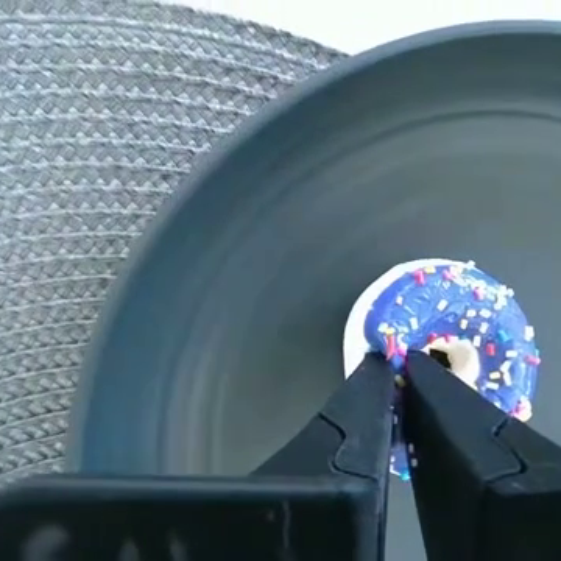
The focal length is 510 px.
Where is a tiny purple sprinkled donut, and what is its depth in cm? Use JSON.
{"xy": [437, 309], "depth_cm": 11.4}
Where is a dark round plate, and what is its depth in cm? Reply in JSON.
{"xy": [536, 148], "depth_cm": 12.8}
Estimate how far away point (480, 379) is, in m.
0.119
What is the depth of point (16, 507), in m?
0.035
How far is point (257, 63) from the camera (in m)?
0.123
